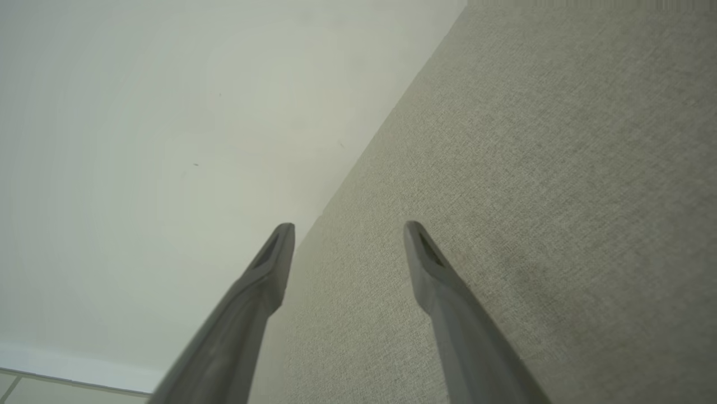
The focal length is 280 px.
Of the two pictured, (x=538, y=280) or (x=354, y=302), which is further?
(x=354, y=302)

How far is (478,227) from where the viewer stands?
17.9cm

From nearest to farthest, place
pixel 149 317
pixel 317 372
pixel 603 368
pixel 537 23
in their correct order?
pixel 603 368 < pixel 537 23 < pixel 317 372 < pixel 149 317

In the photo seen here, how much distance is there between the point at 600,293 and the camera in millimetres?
116

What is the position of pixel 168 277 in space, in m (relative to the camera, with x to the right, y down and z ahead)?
(-0.540, 0.152, 0.768)

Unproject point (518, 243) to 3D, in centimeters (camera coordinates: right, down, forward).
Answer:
(8.9, 1.1, 15.4)

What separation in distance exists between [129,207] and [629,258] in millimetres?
840

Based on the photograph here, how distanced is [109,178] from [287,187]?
0.385m

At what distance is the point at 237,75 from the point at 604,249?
1.932 feet

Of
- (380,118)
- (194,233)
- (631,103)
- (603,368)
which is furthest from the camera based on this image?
(194,233)

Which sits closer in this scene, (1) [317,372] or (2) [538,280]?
(2) [538,280]

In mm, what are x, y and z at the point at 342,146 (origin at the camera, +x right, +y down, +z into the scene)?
(-38, -170, 608)

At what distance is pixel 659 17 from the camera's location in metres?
0.133

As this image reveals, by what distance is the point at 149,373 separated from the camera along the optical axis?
1003 mm

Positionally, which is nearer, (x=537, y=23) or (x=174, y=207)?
(x=537, y=23)

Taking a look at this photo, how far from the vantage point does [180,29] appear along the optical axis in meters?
0.457

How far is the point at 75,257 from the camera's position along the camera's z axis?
0.675 meters

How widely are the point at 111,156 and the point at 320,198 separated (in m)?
0.448

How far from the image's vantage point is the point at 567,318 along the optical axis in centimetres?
12.3

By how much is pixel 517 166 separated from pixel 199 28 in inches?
21.92

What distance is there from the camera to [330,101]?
0.551 m

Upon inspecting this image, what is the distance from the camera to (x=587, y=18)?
6.69 inches

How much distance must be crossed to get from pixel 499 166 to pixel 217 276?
2.645ft
